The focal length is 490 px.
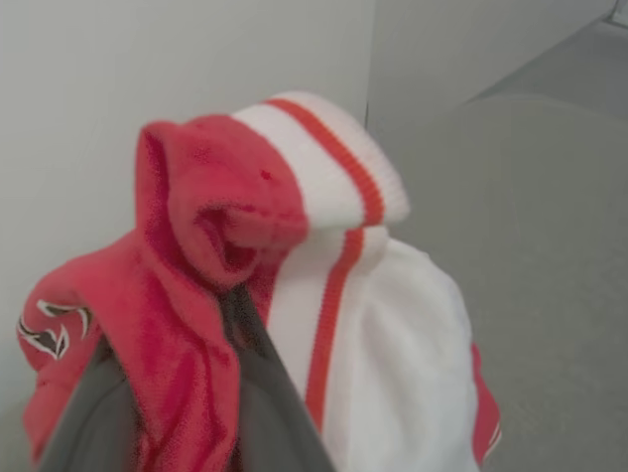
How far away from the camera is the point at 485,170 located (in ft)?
1.796

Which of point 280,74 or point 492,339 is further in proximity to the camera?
point 280,74

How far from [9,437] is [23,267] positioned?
0.179 metres

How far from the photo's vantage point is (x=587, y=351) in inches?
16.28

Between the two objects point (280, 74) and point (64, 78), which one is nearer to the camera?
point (64, 78)

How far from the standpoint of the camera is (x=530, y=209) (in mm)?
510

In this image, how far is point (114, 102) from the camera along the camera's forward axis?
1.429 feet

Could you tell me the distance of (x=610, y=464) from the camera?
0.364 meters

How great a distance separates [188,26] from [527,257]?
0.371 meters

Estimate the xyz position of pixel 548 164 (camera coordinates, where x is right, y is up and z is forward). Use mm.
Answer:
(231, 74, 552)

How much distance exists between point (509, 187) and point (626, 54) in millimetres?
1054

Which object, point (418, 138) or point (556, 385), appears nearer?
point (556, 385)

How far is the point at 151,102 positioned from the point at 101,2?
11.5 centimetres

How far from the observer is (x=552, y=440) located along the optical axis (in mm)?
369

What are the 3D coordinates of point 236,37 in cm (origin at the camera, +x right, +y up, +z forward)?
(-7.9, 21.1, 50.3)

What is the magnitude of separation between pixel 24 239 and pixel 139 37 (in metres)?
0.232

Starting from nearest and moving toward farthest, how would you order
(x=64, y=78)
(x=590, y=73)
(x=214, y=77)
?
1. (x=64, y=78)
2. (x=214, y=77)
3. (x=590, y=73)

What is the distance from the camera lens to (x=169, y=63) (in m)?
0.459

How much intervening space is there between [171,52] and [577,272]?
408 millimetres

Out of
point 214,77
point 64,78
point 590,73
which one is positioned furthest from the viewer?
point 590,73

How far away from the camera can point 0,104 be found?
353 millimetres

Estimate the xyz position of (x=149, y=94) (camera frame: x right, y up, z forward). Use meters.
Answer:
(-0.162, 0.142, 0.461)

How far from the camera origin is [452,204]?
513mm
